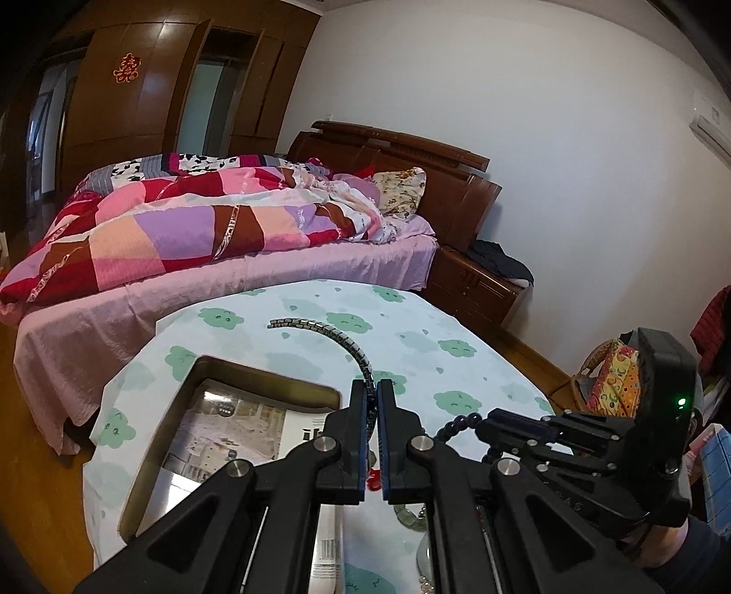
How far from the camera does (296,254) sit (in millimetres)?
954

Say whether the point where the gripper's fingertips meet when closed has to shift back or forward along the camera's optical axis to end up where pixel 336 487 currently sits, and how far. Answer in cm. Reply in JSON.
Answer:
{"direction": "back", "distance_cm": 6.4}

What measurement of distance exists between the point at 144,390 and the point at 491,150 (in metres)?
2.024

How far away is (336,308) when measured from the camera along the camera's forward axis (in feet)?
1.476

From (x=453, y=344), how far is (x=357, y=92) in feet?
8.670

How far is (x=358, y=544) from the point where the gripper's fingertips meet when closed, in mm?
161

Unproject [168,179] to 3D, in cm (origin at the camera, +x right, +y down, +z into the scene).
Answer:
(-77.2, -52.5, 78.9)

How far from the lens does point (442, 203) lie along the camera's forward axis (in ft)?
5.227

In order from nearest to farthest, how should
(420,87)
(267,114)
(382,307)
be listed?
(382,307) < (420,87) < (267,114)

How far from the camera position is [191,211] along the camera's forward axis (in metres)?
0.695

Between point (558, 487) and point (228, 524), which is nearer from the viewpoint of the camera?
point (228, 524)

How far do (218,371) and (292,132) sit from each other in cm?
337.1

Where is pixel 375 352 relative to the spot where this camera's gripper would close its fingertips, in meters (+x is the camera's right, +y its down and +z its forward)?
(0.010, 0.017, 0.265)

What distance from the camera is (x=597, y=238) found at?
1226 millimetres

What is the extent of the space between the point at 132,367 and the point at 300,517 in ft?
1.011

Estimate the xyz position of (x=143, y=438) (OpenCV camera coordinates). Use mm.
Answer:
(-205, 113, 176)

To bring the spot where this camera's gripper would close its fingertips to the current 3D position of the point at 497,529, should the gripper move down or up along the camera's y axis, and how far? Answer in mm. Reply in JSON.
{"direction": "down", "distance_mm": 20}

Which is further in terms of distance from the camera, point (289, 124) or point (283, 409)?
point (289, 124)

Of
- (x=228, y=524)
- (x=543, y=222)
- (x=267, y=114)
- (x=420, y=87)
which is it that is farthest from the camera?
(x=267, y=114)

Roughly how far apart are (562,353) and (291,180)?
195.7cm

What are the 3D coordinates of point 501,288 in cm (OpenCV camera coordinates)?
(69.7, -14.2, 135.6)

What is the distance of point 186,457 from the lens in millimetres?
184

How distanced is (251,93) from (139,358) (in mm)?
3325

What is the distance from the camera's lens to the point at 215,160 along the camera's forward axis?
5.288 ft

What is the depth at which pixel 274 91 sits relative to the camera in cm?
238.4

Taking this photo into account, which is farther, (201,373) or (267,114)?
(267,114)

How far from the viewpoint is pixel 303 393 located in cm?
26.9
